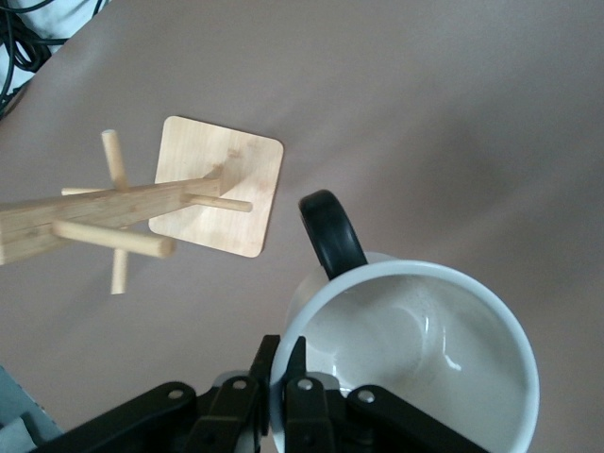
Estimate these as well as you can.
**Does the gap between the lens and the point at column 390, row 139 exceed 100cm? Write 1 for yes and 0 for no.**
0

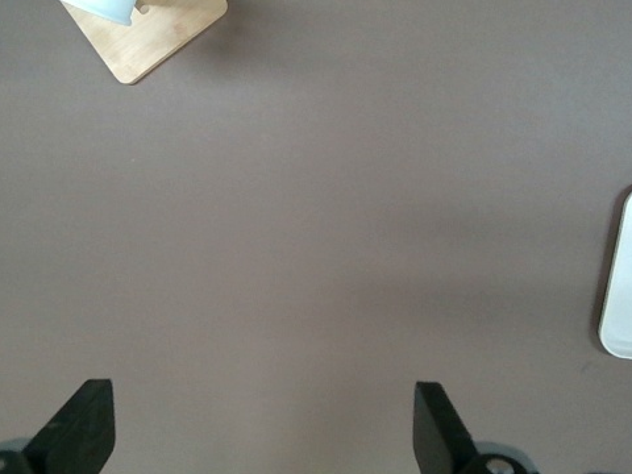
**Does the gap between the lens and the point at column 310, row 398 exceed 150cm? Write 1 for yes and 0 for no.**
0

